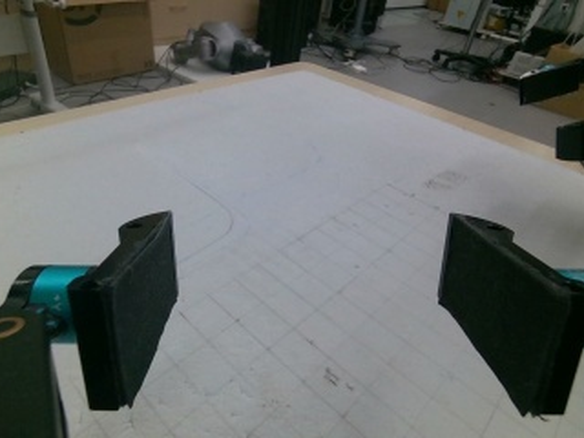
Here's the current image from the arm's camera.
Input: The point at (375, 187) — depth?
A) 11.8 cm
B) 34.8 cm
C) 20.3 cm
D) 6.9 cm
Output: B
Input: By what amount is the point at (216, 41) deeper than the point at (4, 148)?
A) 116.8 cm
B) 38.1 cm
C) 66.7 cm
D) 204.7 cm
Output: D
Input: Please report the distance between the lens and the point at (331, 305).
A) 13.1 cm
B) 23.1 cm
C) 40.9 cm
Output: B
